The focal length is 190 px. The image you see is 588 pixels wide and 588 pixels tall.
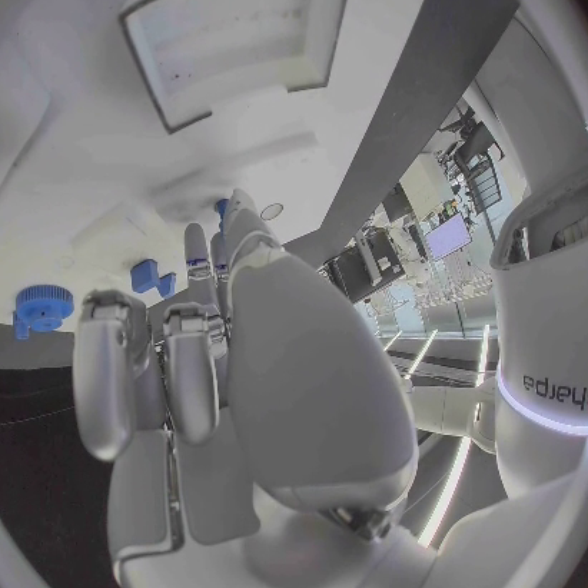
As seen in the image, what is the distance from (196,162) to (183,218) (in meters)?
0.042

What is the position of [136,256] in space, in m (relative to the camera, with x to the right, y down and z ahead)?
(-0.125, -0.023, 0.120)

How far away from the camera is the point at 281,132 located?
0.095m

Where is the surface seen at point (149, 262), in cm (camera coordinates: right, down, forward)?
(-11.9, -2.0, 13.0)

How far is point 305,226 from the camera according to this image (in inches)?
9.89

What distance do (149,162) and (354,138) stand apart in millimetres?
142

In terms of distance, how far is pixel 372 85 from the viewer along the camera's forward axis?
0.087 meters

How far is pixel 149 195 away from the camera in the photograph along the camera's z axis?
3.38 inches

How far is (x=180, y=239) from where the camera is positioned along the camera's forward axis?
0.136 metres

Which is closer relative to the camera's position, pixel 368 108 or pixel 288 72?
pixel 288 72

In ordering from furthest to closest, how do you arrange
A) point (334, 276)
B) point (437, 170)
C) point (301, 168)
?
point (437, 170)
point (334, 276)
point (301, 168)

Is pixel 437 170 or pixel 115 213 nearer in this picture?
pixel 115 213

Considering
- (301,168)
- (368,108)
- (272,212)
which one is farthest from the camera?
(272,212)

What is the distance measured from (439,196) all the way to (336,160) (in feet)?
7.058

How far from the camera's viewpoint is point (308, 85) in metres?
0.060

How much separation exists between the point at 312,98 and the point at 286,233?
15.8 centimetres

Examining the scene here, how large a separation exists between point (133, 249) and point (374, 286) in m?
1.382

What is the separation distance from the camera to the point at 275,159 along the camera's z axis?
4.45 inches

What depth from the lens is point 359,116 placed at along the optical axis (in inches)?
4.32

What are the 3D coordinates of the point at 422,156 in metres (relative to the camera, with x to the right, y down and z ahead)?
(1.371, -1.113, 1.570)

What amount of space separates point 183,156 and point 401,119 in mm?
176

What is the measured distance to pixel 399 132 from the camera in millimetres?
149
